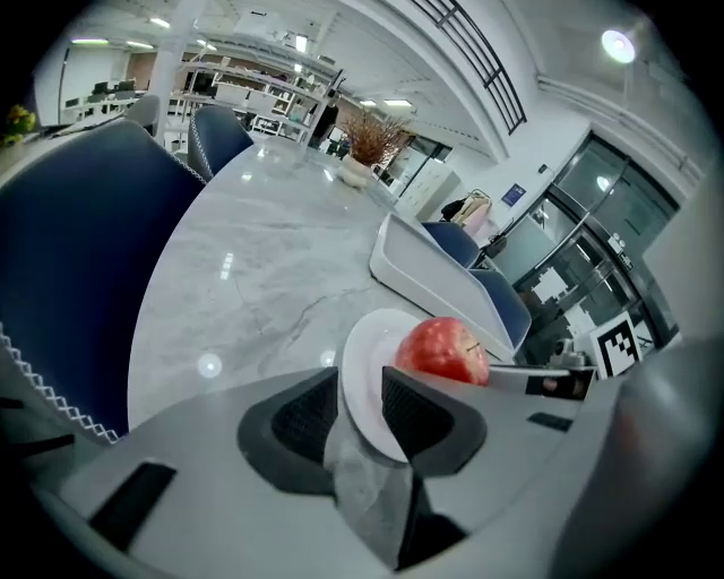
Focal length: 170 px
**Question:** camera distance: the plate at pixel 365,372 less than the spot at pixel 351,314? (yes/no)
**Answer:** Yes.

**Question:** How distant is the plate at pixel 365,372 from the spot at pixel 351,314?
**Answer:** Roughly 6.1 centimetres.

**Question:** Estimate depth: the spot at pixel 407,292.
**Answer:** Roughly 24.3 centimetres.

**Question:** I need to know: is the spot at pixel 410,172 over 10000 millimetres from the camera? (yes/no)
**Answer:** No.

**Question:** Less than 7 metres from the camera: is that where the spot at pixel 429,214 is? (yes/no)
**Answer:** Yes.

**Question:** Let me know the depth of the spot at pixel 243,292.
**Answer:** Roughly 13.2 centimetres.

